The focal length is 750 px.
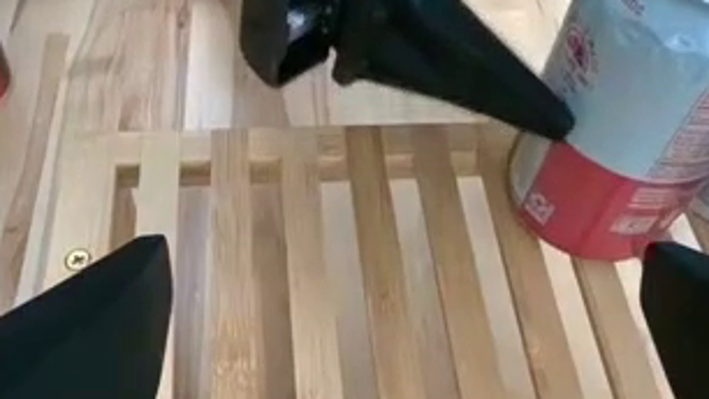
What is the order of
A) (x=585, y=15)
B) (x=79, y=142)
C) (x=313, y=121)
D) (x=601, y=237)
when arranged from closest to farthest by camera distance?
(x=585, y=15) < (x=601, y=237) < (x=79, y=142) < (x=313, y=121)

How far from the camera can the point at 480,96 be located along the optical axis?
24.3 cm

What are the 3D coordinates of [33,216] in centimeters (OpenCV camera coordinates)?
(-19.7, 1.0, 46.4)

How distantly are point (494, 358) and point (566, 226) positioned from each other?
53 millimetres

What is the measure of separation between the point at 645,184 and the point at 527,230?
58 mm

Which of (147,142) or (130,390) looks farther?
(147,142)

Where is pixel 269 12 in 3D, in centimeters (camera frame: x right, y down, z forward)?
(-2.5, -5.6, 22.0)

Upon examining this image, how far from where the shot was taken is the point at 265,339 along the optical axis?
261 millimetres

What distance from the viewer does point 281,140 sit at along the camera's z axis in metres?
0.306

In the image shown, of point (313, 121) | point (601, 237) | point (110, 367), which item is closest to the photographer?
point (110, 367)

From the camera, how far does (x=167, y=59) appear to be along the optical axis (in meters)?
0.545

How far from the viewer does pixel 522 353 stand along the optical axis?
0.267m

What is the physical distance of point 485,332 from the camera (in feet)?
0.877

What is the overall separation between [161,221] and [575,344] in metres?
0.156

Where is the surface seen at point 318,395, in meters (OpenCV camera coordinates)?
(-0.012, 0.063, 0.250)

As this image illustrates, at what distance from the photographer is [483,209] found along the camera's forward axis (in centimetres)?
29.8

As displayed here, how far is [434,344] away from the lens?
266 mm

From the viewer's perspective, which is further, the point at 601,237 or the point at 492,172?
the point at 492,172

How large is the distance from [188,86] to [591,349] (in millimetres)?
357

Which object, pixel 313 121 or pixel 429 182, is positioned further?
pixel 313 121

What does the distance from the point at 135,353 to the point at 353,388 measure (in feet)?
0.571

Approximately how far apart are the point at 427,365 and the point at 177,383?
0.274ft

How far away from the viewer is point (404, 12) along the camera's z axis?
0.756 ft
